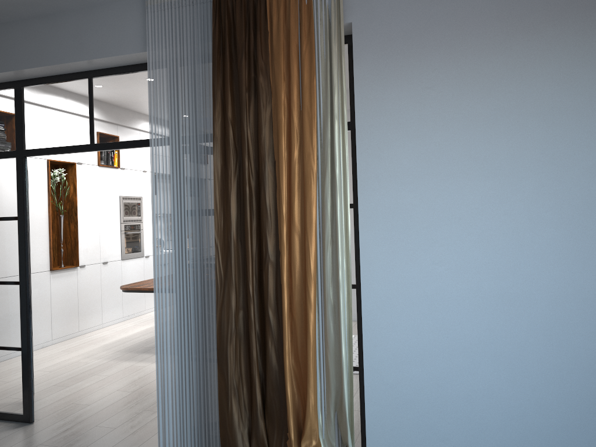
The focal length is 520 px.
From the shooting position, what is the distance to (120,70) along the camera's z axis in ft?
12.5

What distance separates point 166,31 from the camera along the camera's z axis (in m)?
3.39

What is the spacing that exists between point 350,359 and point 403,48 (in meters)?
1.83

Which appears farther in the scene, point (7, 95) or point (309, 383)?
point (7, 95)

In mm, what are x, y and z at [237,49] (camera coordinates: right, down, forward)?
(-370, -976, 3142)

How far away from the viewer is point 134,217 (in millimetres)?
8384

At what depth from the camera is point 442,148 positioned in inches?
115

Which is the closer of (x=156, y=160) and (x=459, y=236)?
(x=459, y=236)

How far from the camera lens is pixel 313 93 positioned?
3.05 metres

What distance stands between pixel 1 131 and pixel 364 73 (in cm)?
299

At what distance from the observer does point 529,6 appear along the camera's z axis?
9.12ft

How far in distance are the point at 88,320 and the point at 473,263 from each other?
6.06 meters

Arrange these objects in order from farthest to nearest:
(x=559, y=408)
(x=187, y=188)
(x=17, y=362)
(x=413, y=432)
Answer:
1. (x=17, y=362)
2. (x=187, y=188)
3. (x=413, y=432)
4. (x=559, y=408)

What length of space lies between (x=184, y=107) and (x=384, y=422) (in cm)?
231

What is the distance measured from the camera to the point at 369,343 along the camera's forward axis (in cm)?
304

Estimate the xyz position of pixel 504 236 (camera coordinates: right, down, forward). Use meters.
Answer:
(1.13, 0.14, 2.82)

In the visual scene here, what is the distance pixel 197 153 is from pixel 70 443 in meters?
2.26

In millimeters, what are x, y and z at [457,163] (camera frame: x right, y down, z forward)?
(895, -259, 2891)

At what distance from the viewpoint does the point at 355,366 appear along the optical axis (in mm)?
3286

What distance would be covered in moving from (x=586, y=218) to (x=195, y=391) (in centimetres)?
252

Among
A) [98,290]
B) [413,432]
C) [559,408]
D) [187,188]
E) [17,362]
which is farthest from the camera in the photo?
[98,290]

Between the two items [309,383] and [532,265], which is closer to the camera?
[532,265]

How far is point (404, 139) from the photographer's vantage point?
298 centimetres
